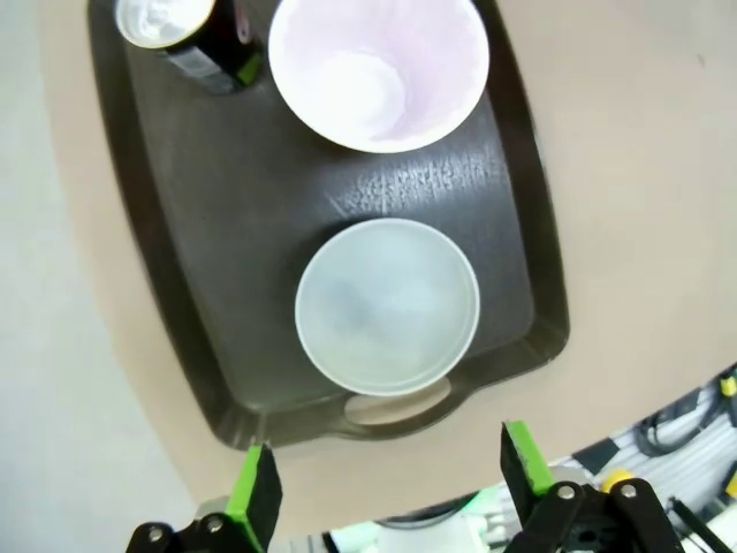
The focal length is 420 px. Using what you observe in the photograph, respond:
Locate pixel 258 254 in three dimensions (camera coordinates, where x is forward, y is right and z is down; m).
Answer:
(0.285, -0.077, -0.020)

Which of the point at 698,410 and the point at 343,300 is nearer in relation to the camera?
the point at 343,300

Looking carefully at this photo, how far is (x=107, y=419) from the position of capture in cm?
30.6

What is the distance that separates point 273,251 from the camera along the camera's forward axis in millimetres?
286

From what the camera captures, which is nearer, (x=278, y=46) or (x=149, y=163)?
(x=278, y=46)

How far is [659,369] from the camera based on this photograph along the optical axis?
1.146 feet

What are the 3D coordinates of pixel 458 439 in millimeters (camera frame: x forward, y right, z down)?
(339, 78, 135)

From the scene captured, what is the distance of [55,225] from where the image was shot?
264 mm

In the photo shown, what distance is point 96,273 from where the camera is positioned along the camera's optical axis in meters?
0.28

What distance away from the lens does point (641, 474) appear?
22.51 inches

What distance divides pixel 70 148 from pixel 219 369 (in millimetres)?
211

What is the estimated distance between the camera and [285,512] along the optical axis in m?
0.34

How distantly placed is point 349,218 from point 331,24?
0.14 meters

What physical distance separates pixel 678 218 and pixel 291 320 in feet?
1.18

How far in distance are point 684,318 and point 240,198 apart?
42.8 centimetres

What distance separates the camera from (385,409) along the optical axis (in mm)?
317

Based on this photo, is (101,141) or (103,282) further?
(103,282)
